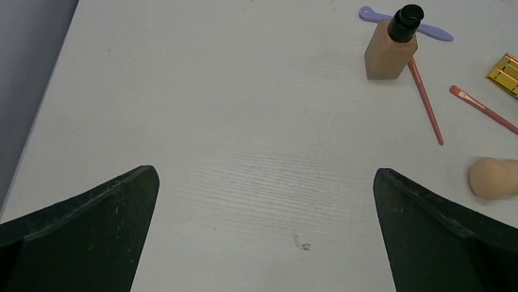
**Question:** Held at the same distance in front of a wrist camera, which would block more of the view, the tan bottle @ [392, 45] or the dark cap @ [403, 26]? Return JSON.
**Answer:** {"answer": "the tan bottle"}

**Question:** Would a photo of the dark cap @ [403, 26] taken from the same distance as one of the tan bottle @ [392, 45] show it larger? Return JSON.
**Answer:** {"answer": "no"}

